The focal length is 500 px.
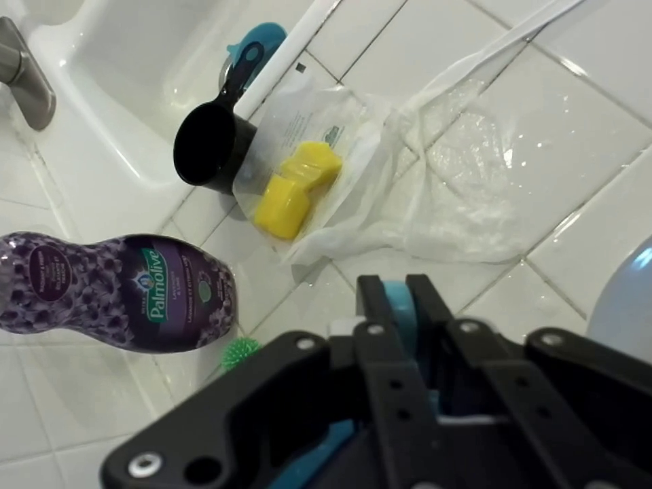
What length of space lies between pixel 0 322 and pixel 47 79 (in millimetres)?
521

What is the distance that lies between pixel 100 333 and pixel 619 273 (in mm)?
344

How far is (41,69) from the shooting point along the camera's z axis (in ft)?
2.309

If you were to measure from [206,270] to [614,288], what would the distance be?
314mm

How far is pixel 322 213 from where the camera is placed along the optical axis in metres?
0.417

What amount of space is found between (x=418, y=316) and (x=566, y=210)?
23.8 centimetres

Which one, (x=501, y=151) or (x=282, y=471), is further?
(x=501, y=151)

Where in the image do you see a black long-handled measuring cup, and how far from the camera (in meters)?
(212, 146), 0.465 meters

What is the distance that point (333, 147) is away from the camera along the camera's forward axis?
44.4 cm

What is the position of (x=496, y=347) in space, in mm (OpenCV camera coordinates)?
(41, 25, 121)

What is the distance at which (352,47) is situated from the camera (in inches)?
17.75

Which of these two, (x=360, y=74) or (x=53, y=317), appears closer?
(x=53, y=317)

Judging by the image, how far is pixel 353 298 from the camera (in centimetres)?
41.3

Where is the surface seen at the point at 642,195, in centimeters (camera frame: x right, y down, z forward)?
(19.9, -3.0, 32.2)

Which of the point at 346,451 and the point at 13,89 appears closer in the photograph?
the point at 346,451

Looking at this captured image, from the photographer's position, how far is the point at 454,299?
0.372m

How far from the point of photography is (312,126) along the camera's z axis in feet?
1.467

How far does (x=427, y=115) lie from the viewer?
40.3cm

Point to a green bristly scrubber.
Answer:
[240, 352]
